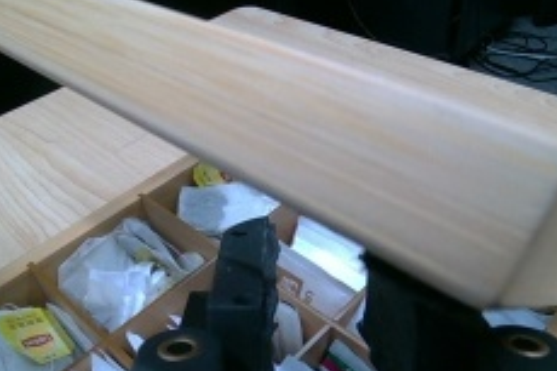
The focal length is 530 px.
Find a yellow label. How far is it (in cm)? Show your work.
Position in the image: (27, 326)
Endpoints: (19, 350), (51, 317)
Size in the image = sqrt((51 - 19)^2 + (350 - 317)^2) = 46 px
Actual size ≈ 2.1 cm
Distance = focal length * actual size / size in the image = 530 * 2.1 / 46 = 24.2 cm
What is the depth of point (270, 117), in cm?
6.1
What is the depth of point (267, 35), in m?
0.63
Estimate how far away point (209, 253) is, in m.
0.27
